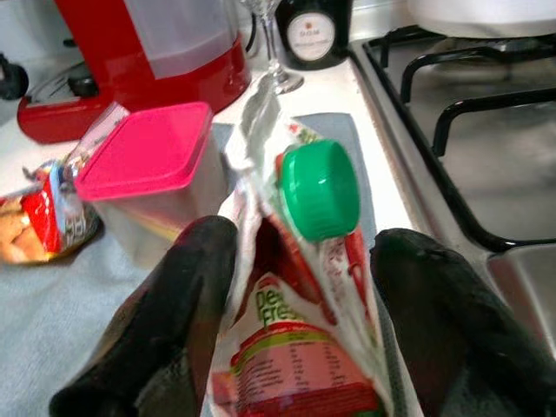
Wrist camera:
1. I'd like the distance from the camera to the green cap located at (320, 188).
10.0 cm
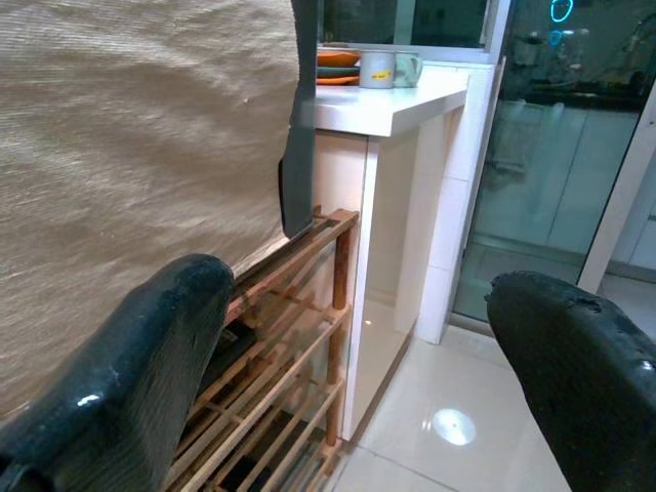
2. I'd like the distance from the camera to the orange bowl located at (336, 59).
92.9 cm
